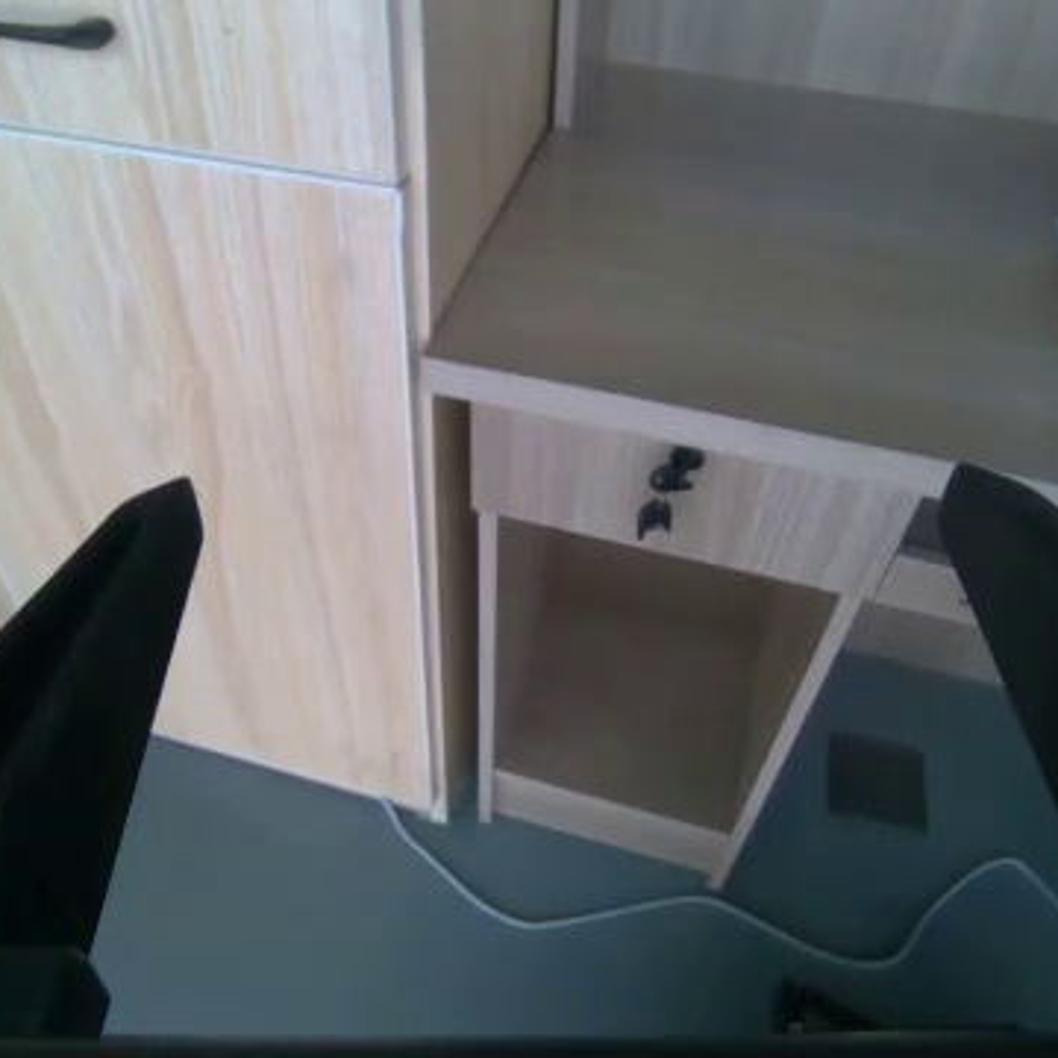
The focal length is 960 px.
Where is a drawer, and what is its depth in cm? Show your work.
Location: (786, 524)
Endpoints: (473, 454), (895, 547)
Apparent size = √((895 - 473)² + (547 - 454)²) = 432 px
True size ≈ 26.8 cm
Depth = focal length × true size / apparent size = 960 × 26.8 / 432 = 59.6 cm
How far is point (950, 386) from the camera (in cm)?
55.7
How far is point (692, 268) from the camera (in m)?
0.62
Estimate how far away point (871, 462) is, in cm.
52.7
